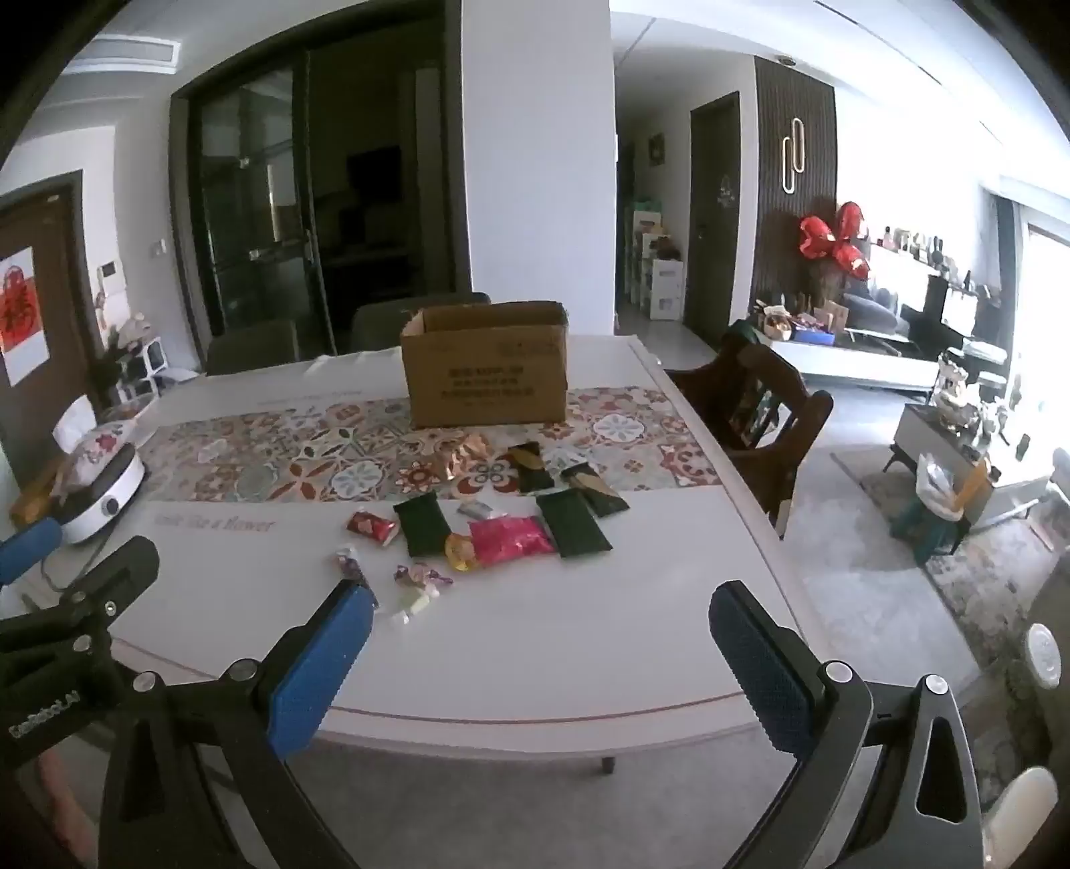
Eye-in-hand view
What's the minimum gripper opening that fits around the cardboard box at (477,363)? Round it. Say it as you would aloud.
Twenty-three centimetres.

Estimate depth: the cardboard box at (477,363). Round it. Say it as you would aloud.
Fifty-five centimetres.

